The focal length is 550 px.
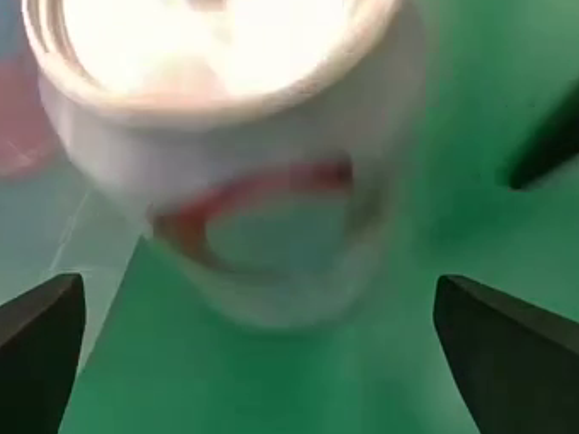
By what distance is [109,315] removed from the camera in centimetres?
17.7

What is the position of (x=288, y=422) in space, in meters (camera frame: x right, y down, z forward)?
(-0.001, 0.059, 0.162)

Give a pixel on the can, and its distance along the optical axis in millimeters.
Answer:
(225, 113), 70 millimeters

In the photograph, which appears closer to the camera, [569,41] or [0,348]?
[0,348]

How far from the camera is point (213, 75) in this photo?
0.230 feet

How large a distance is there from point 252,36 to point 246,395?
12.1 centimetres

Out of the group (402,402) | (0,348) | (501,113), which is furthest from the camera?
(501,113)

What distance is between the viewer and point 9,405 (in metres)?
0.071

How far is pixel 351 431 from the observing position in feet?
0.524

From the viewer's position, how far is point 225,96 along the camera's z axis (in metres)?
0.069

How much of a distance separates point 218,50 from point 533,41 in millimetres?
167

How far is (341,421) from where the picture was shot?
161 mm

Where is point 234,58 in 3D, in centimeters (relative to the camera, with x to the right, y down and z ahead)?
(-0.7, -2.1, 7.1)

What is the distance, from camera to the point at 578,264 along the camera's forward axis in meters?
0.173

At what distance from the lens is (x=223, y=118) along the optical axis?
2.77 inches

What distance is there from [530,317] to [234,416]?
0.100m

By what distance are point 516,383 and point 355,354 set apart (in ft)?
0.268
